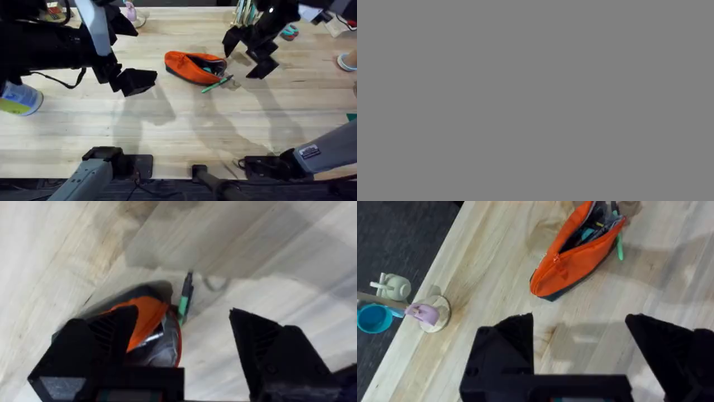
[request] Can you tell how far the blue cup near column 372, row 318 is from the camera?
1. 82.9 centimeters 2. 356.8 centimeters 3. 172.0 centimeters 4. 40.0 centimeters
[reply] 4.
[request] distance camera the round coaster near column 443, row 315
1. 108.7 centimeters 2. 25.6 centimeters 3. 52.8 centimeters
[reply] 3.
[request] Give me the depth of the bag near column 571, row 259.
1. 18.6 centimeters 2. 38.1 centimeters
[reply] 2.
